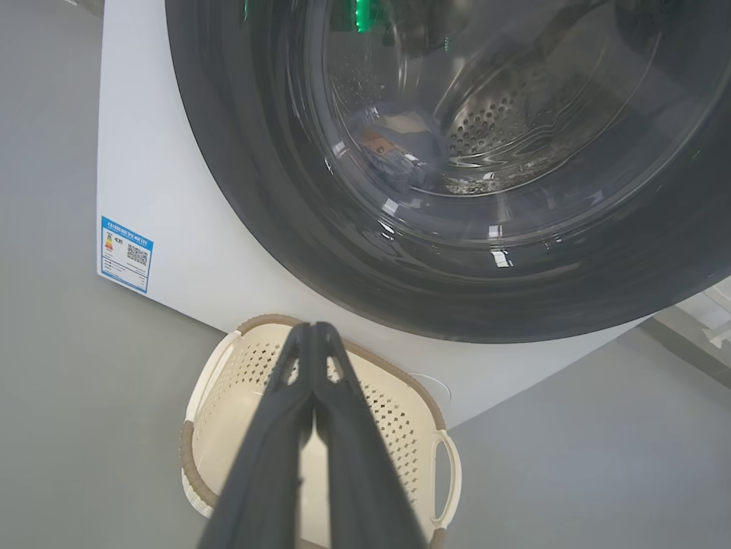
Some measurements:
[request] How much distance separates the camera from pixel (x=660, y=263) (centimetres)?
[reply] 31.0
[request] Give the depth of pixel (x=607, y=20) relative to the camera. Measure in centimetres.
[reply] 25.7
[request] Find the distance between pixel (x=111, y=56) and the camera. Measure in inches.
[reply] 11.0
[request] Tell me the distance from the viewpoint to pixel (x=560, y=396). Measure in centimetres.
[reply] 83.0
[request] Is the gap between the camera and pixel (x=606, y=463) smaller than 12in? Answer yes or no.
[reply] No
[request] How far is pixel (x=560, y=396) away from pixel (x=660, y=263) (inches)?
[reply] 24.0
